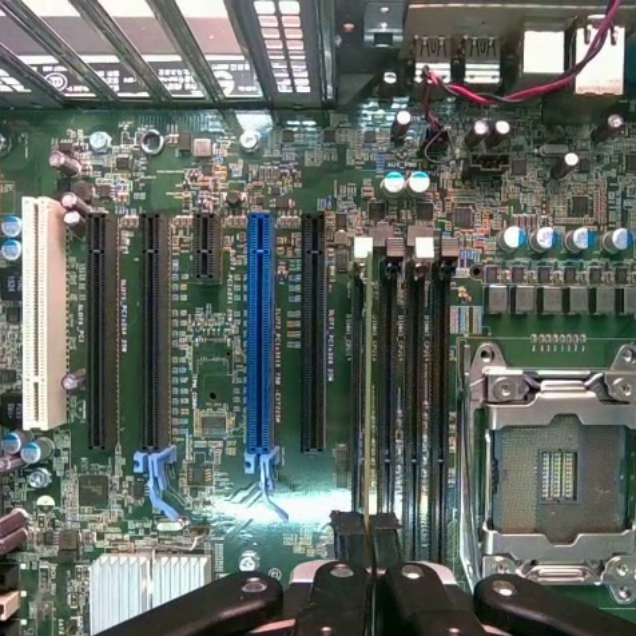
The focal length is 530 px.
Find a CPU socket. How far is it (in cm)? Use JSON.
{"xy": [563, 507], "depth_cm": 20.6}
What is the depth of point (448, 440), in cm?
20.7
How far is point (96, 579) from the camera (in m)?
0.199
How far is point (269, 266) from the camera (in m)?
0.200
